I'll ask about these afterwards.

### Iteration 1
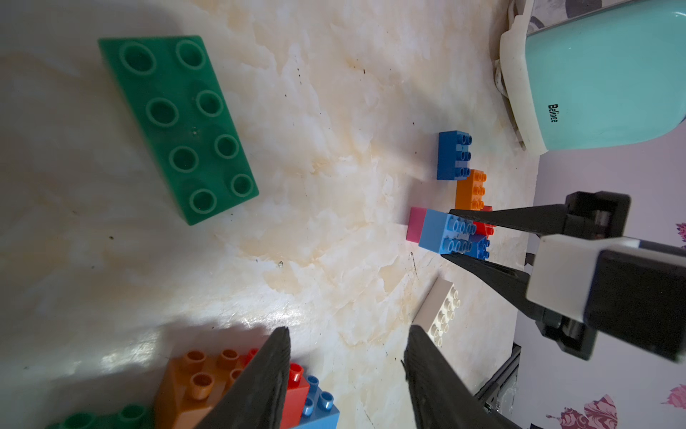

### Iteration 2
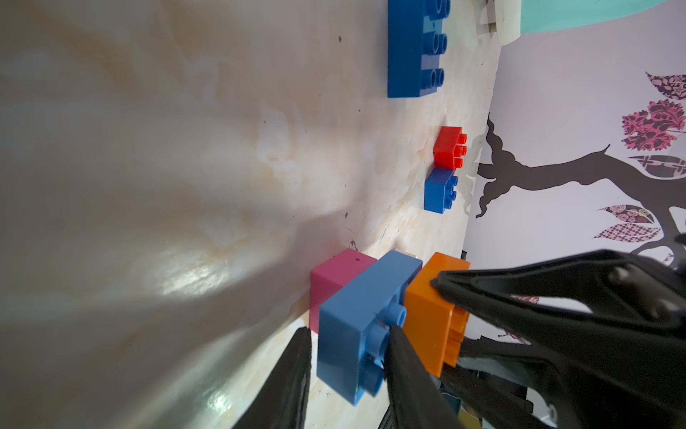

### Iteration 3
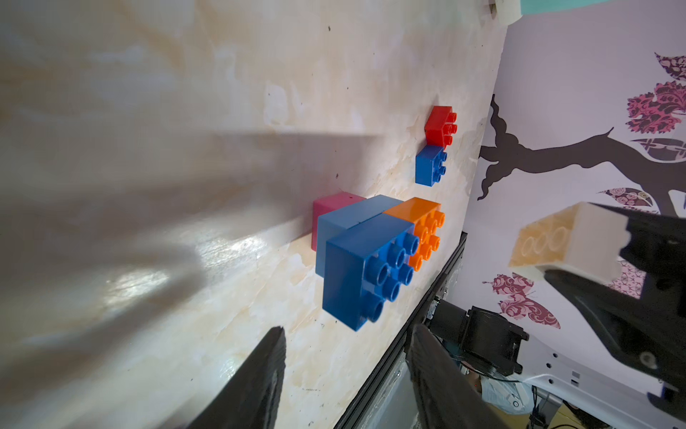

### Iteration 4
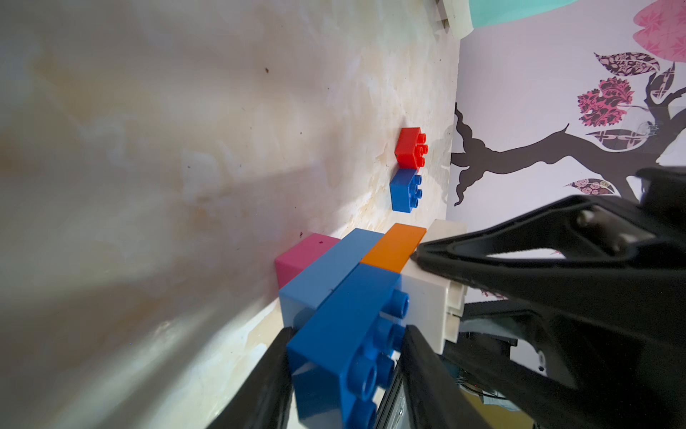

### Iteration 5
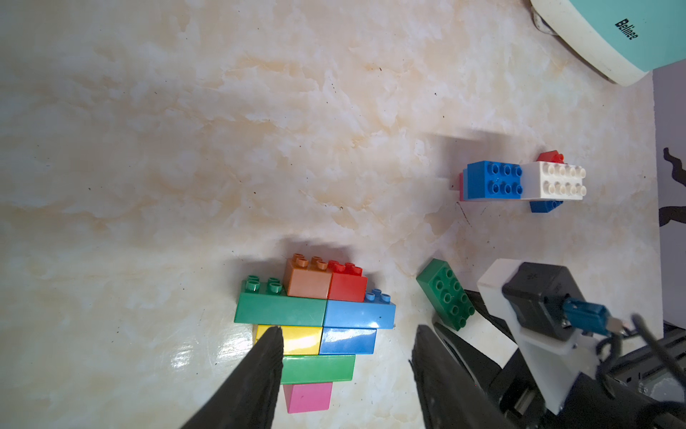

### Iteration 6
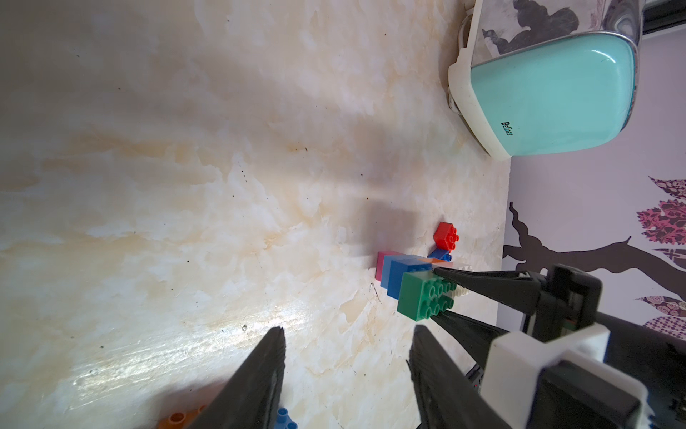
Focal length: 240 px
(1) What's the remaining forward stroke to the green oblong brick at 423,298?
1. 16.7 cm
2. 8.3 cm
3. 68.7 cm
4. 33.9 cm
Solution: 2.
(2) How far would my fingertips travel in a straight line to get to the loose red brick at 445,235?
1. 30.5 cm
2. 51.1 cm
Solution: 1.
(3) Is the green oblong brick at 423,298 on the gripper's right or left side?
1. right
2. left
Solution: 1.
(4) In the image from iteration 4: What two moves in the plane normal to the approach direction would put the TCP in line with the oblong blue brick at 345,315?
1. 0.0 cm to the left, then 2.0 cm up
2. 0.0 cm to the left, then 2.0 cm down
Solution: 1.
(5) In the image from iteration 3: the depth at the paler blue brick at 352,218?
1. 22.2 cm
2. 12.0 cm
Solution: 2.
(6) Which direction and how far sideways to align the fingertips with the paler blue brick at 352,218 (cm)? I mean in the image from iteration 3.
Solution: 0.4 cm to the right
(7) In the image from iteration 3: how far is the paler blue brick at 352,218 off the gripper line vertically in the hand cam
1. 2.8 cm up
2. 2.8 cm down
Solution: 1.
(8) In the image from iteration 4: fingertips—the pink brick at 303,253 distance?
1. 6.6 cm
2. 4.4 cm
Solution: 2.
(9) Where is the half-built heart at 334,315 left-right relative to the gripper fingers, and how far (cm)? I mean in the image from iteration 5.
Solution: 0.8 cm to the left
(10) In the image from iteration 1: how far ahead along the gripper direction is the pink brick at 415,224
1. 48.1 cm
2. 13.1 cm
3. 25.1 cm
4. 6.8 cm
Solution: 2.
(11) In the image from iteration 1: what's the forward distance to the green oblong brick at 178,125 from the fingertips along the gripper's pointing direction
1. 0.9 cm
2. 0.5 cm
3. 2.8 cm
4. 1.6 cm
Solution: 3.
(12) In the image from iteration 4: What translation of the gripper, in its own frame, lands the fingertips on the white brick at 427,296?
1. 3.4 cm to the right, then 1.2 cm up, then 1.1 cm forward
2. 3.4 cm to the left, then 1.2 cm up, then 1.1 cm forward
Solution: 1.
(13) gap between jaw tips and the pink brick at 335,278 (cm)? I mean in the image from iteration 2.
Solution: 2.4 cm
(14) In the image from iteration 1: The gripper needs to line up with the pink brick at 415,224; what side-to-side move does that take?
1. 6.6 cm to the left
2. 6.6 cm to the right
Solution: 2.
